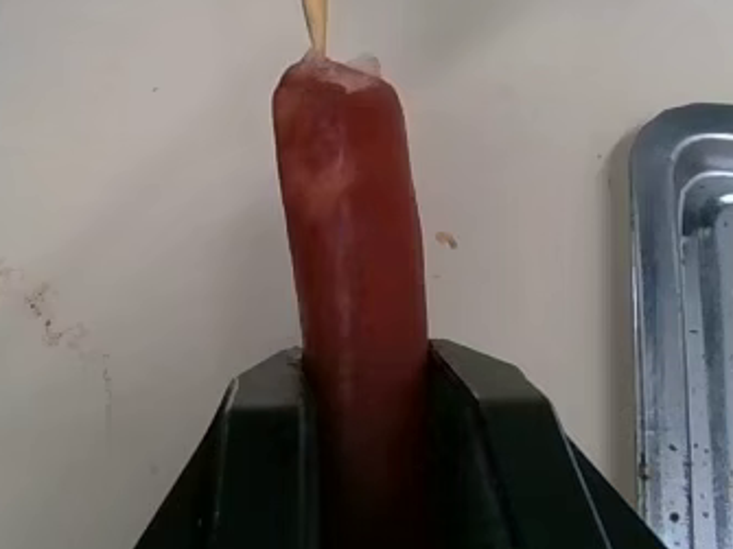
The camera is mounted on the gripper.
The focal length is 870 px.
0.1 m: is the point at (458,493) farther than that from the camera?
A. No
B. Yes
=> A
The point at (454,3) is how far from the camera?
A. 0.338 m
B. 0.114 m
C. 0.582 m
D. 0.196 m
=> D
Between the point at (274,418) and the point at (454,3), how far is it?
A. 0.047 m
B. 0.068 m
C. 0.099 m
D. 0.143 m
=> D
